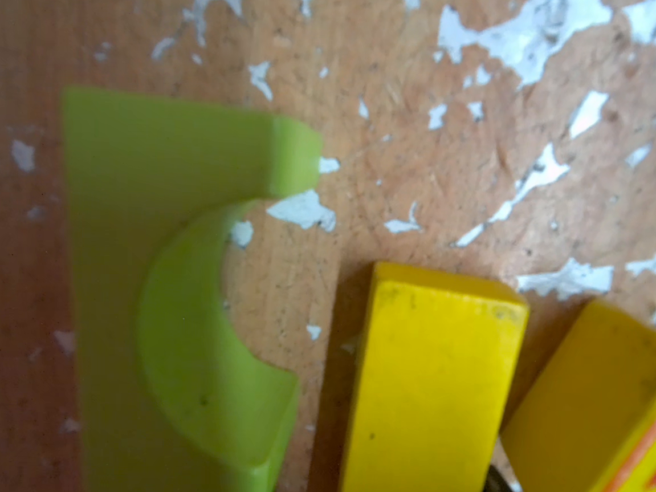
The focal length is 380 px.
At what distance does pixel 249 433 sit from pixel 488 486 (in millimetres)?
53

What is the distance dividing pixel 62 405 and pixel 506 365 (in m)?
0.100

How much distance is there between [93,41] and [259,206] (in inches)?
1.63

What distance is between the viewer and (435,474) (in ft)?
0.237

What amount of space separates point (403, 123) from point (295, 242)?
3.1cm

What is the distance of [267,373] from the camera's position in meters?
0.083

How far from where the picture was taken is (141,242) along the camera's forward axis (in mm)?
55

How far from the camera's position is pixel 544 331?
0.080 m

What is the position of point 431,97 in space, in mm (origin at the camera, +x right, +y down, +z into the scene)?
(20, -27, 74)

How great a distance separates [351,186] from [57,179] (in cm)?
6.0

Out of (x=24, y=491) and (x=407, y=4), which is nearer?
(x=407, y=4)

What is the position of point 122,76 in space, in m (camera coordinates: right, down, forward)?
(-0.039, -0.030, 0.080)

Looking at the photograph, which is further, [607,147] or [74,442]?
[74,442]

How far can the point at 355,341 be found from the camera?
3.34 inches

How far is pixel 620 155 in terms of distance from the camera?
0.236 feet

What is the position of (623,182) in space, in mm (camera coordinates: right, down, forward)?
(61, -12, 73)

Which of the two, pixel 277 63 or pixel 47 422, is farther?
pixel 47 422

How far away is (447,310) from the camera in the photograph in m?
0.066

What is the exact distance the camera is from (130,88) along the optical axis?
0.081 m

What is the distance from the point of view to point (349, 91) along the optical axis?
0.248 ft

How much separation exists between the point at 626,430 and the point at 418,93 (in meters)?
0.067
